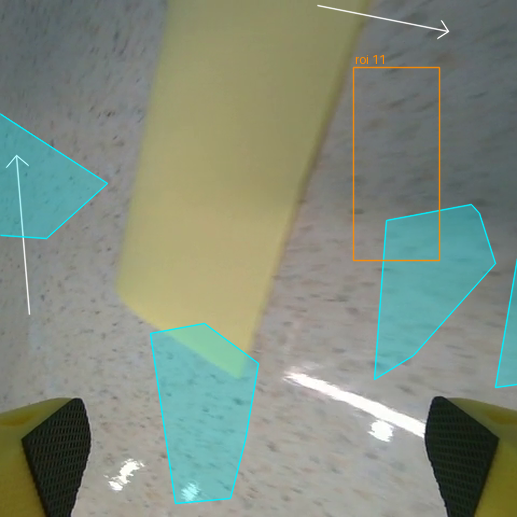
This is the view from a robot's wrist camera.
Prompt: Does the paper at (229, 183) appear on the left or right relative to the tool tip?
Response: Left.

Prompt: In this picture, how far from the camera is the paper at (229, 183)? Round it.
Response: 18 centimetres.

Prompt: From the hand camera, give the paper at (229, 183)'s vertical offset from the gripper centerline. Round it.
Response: Up: 2 centimetres.

